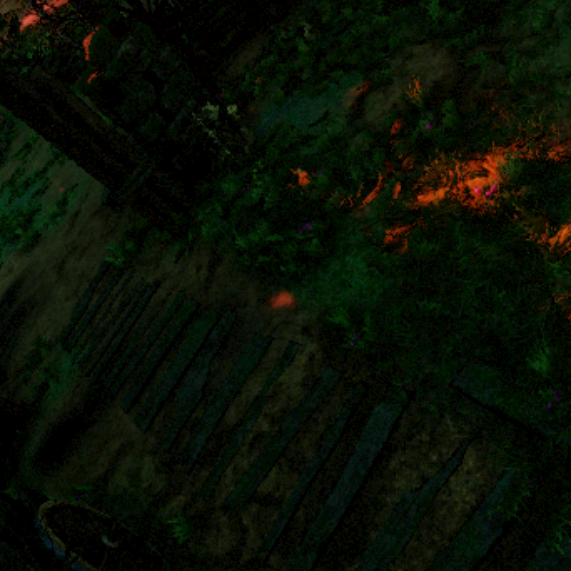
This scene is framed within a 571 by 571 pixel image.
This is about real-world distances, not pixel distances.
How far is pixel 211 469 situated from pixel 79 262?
588 cm

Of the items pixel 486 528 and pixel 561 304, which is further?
pixel 561 304

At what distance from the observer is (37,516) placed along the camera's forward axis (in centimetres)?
353

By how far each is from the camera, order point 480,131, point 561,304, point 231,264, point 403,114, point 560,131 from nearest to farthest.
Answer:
point 561,304 < point 560,131 < point 480,131 < point 403,114 < point 231,264

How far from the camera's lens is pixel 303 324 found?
479 centimetres

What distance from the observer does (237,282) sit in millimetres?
5825

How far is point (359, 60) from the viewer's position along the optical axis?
6.58m

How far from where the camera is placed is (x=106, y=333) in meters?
7.17

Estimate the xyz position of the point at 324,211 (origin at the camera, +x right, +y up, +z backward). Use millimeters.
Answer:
(375, 678, -5260)

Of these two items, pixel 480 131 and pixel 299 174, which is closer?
pixel 480 131

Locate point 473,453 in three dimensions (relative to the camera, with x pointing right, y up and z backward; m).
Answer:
(1.15, -1.04, -3.17)

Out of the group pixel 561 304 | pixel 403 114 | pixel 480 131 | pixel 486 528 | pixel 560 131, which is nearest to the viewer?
pixel 486 528

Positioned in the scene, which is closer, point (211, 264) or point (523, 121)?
point (523, 121)

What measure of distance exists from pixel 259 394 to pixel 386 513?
1.68m

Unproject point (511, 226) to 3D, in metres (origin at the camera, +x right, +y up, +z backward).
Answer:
(1.58, 0.39, -3.83)

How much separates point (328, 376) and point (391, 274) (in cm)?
95

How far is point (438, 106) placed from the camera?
519 centimetres

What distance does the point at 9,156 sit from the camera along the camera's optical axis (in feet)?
54.8

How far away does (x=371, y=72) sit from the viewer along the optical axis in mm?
6285

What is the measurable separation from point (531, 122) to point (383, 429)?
259 centimetres

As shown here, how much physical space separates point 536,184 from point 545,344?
53.8 inches

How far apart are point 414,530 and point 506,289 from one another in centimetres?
166

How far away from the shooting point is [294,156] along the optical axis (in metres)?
6.16
